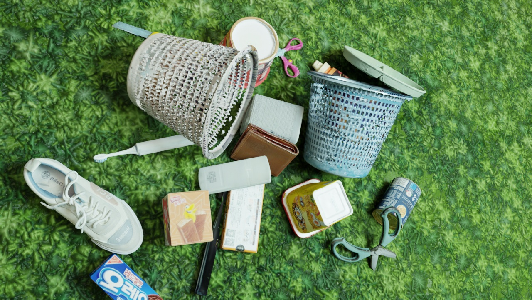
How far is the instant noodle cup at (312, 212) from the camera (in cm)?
82.1
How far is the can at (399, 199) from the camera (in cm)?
92.8
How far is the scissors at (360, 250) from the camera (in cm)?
86.7
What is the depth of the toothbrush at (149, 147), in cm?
76.9
